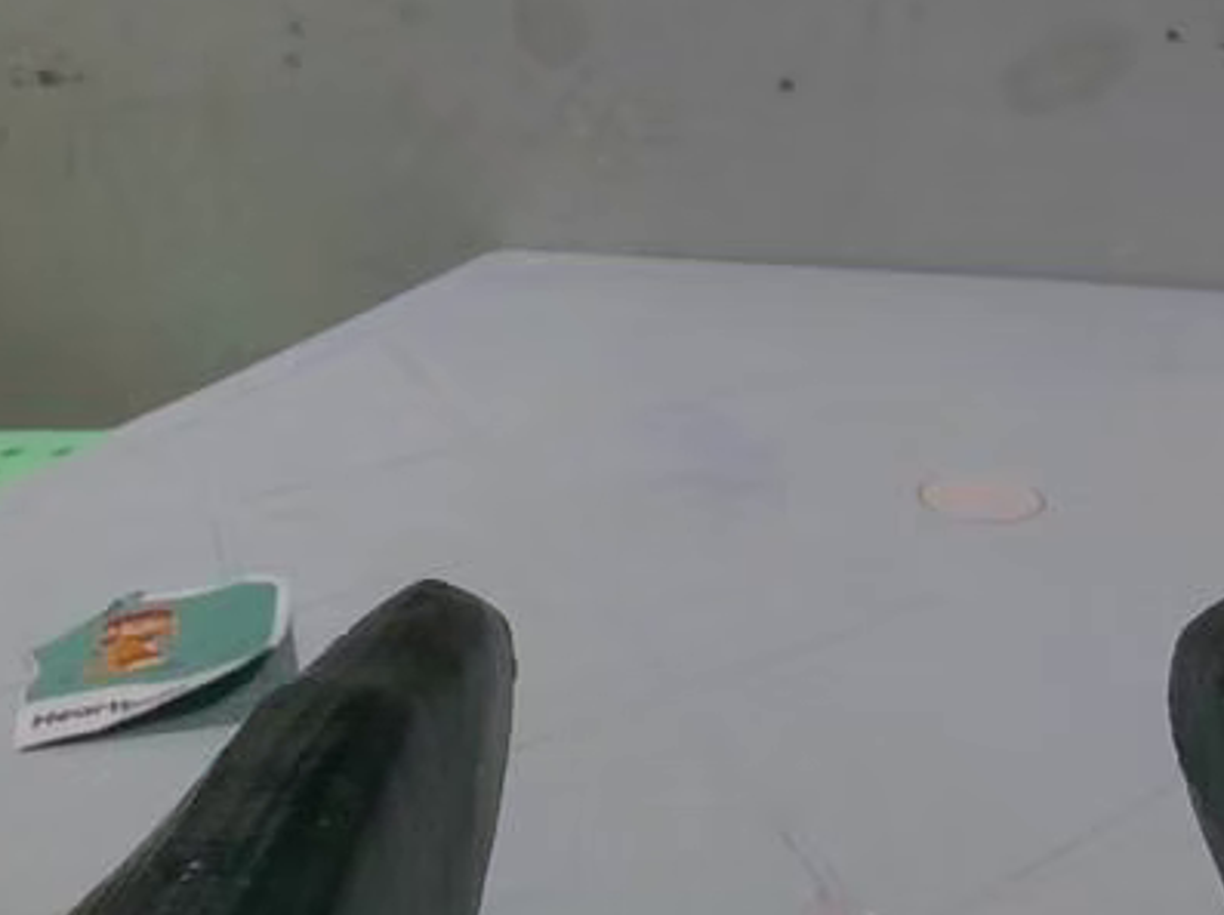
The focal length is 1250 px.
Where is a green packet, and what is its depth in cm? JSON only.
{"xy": [149, 648], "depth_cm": 38.3}
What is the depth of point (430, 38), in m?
0.892
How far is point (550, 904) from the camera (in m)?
0.287
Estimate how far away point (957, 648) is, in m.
0.395
